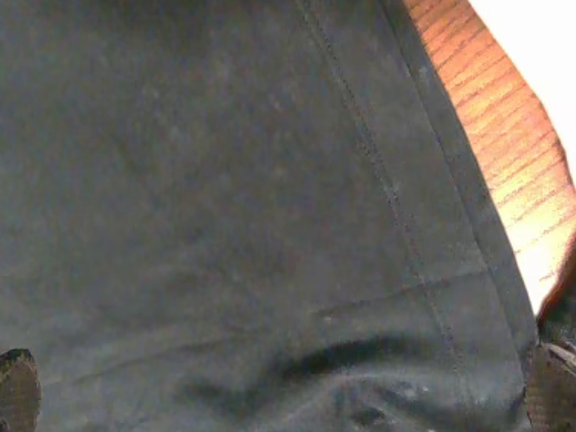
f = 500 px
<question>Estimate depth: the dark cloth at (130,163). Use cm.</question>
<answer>18.7 cm.</answer>
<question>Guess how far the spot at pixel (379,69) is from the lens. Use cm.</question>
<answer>16.3 cm.</answer>
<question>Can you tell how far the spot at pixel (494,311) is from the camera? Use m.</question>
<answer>0.185 m.</answer>
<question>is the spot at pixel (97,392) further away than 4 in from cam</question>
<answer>Yes.</answer>
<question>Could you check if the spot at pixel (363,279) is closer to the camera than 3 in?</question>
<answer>No.</answer>
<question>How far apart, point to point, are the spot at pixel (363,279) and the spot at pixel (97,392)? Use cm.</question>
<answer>13.4 cm.</answer>
